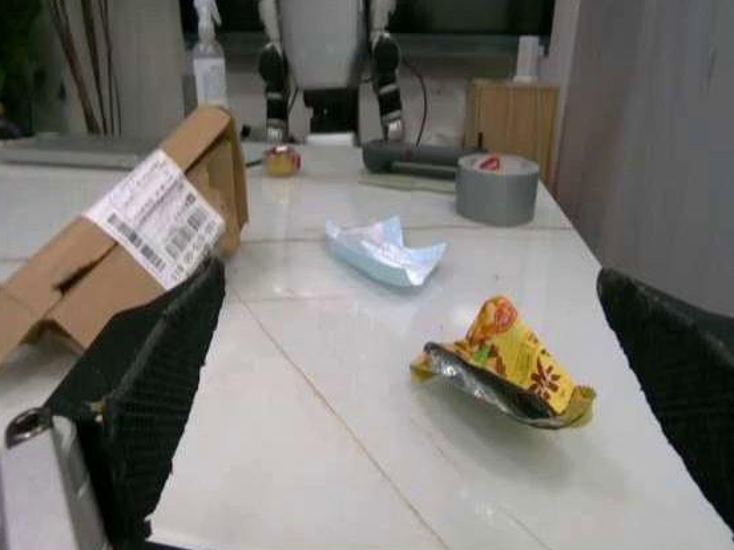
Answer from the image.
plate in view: no
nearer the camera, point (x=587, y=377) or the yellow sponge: not in this picture
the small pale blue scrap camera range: 42.2 centimeters
